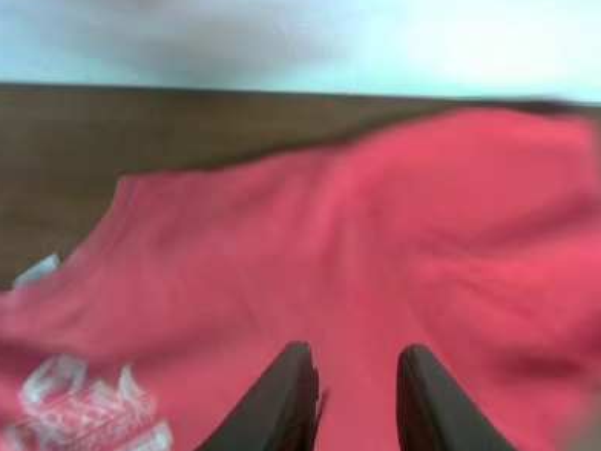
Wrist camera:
I need the distance from the fingertips to the small white tag at pixel (43, 269). Report lengths in cm. No need to be exact. Roughly 35 cm.
